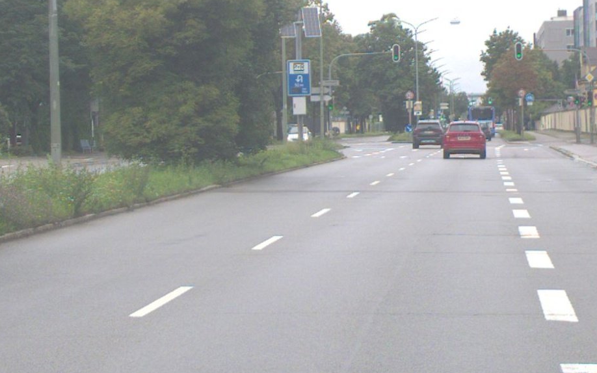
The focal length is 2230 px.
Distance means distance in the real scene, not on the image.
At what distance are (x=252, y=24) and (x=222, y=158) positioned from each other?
3.40 m

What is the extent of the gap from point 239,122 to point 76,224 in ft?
71.8

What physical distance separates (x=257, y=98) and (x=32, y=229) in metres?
25.3

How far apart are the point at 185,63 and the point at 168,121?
102 inches

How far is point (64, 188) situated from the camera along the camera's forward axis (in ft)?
106

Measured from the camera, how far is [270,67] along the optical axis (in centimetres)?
5837

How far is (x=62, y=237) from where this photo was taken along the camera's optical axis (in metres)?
28.6

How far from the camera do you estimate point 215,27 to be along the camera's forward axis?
52.3 m

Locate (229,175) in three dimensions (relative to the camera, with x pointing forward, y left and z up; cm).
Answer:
(4997, 156, 24)

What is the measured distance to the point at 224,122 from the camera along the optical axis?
5136 centimetres

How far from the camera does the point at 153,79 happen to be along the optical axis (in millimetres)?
52771

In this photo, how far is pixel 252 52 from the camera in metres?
53.0

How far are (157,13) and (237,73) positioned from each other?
2.53 metres

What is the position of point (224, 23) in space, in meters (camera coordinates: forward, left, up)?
(52.57, 1.75, 3.82)

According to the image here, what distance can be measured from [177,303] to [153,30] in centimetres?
3375

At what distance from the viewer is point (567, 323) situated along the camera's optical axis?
1673 cm

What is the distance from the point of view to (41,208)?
28.7m

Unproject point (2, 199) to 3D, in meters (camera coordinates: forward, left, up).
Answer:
(26.35, 3.50, -0.16)
